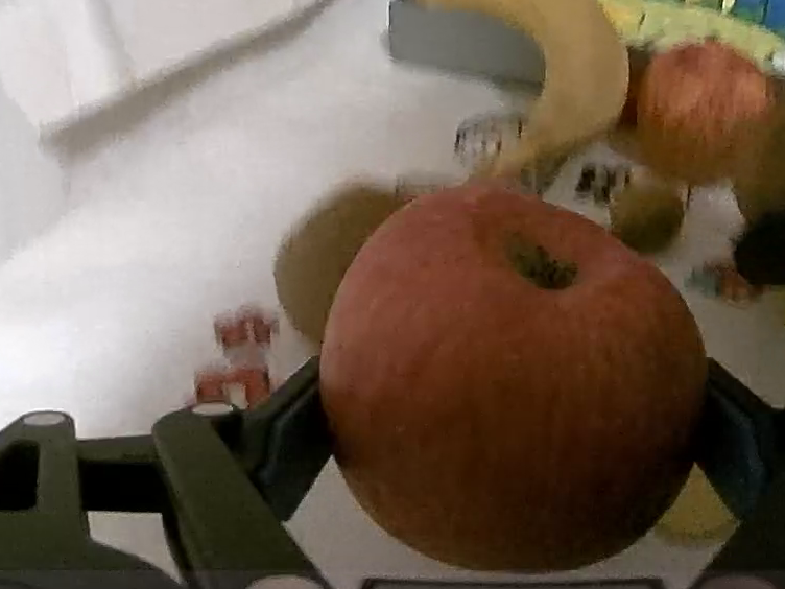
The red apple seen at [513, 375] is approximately 6.3 centimetres in width.
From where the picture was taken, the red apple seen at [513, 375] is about 10.5 centimetres away.
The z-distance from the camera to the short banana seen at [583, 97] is 32.3 centimetres.
